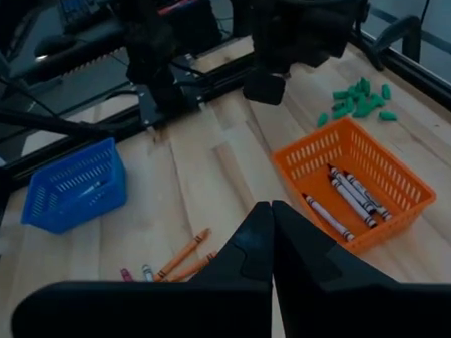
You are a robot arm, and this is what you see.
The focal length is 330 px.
right or left: gripper position relative to the orange basket at (341, 146) in the photo?
Options: right | left
left
Is the end effector positioned to the right of the white crayon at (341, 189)?
Options: No | Yes
No
